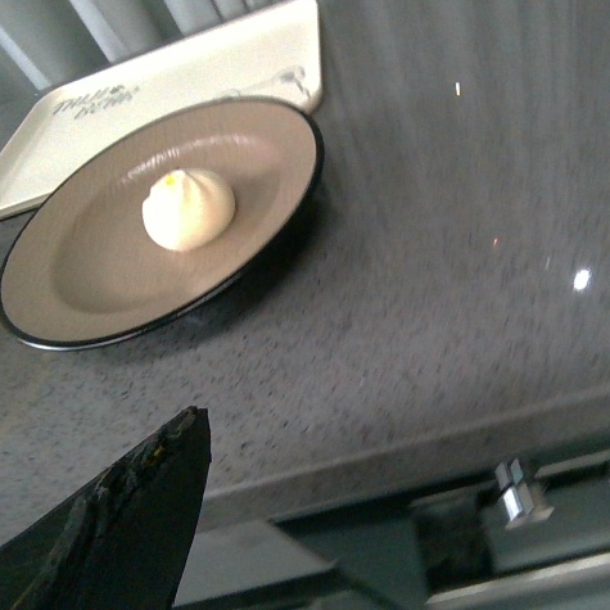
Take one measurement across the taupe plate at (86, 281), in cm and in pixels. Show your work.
Actual span ≈ 21.6 cm
Edges: (4, 321), (314, 124)
Apparent span = √((314 − 4)² + (321 − 124)²) = 367 px
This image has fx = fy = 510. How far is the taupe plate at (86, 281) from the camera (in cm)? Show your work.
Distance = focal length × actual span ÷ apparent span = 510 × 21.6 ÷ 367 = 30.0 cm
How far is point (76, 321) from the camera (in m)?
0.289
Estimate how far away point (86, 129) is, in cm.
57.6
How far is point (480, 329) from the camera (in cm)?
24.2
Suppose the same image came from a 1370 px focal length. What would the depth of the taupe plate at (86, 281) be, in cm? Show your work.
Distance = focal length × actual span ÷ apparent span = 1370 × 21.6 ÷ 367 = 80.6 cm
